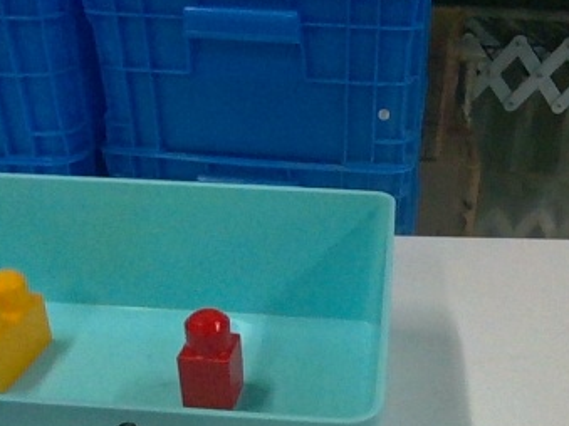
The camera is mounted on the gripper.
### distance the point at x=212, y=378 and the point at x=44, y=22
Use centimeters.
40cm.

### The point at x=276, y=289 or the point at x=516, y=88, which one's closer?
The point at x=276, y=289.

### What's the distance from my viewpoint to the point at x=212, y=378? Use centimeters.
38cm.

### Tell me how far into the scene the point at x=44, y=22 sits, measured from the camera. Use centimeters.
64cm.

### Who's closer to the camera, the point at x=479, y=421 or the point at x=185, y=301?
The point at x=479, y=421.

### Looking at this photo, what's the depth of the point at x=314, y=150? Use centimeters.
66cm.

